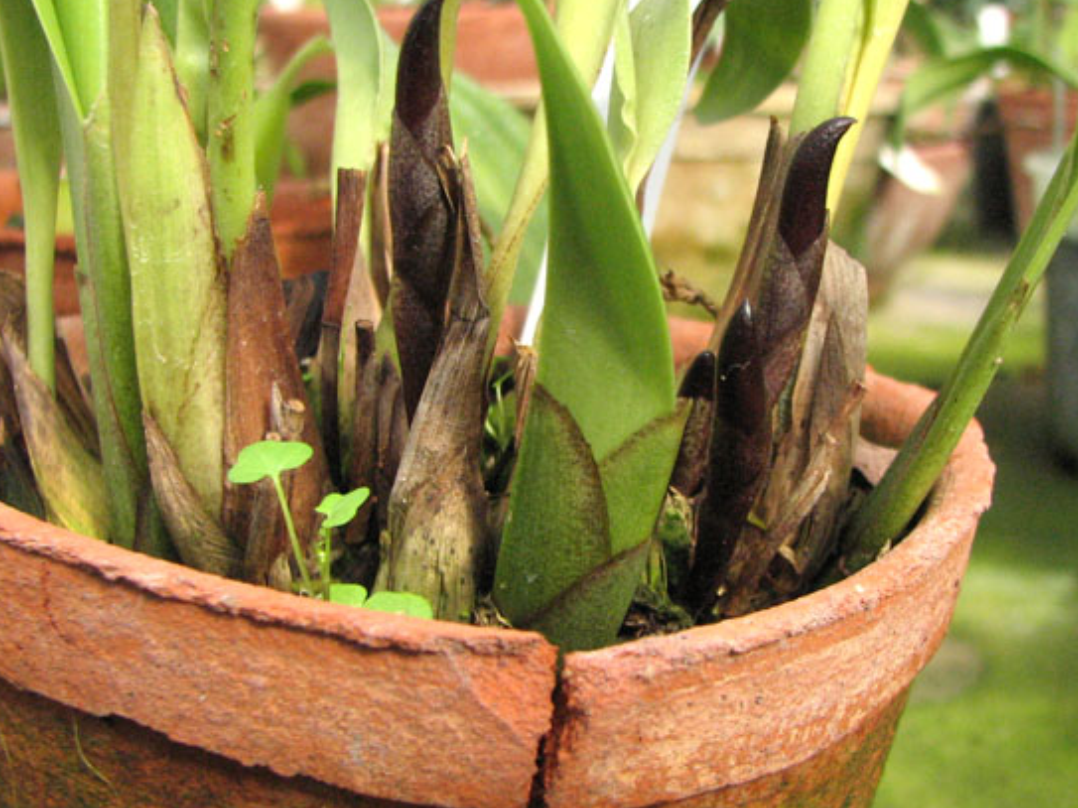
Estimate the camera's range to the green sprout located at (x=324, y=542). 15.3 in.
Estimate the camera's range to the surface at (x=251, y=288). 15.2 in.
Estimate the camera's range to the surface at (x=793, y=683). 14.3 in.
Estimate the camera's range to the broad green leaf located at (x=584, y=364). 13.9 in.
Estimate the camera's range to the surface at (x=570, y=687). 13.7 in.
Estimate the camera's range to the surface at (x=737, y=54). 18.5 in.
